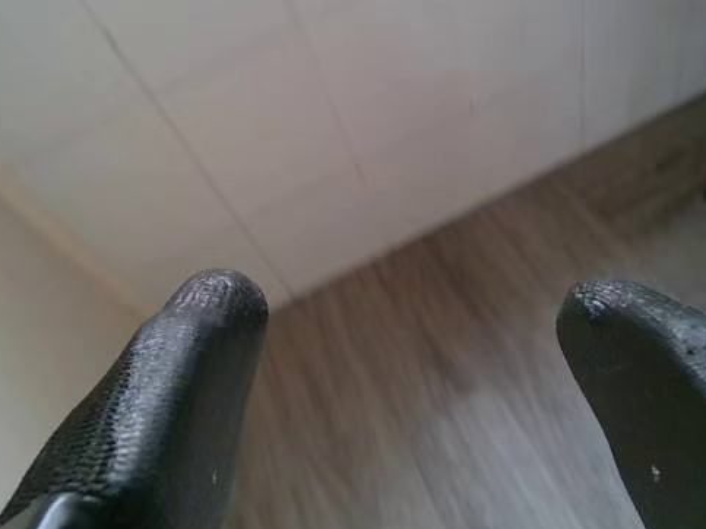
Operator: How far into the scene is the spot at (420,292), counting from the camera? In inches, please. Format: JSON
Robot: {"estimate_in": 37.1}
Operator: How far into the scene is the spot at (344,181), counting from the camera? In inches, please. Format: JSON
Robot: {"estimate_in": 34.0}
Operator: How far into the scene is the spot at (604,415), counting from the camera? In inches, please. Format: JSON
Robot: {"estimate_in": 3.7}
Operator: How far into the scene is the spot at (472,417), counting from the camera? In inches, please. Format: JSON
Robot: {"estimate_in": 31.8}
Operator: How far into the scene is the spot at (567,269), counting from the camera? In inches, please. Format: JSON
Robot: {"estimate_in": 34.8}
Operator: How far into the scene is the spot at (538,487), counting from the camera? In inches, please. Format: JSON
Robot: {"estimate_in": 28.6}
